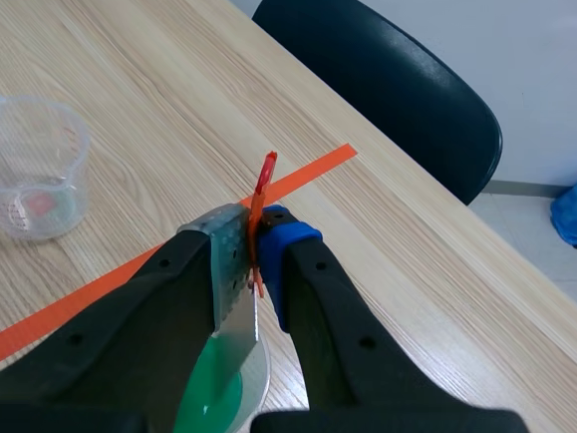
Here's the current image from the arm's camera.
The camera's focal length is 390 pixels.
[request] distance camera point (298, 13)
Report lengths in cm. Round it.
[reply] 58
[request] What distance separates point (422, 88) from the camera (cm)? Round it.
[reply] 52
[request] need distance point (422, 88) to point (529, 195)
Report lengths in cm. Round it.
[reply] 141
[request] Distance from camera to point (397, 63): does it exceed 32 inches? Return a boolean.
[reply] false
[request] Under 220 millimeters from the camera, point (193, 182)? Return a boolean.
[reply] false
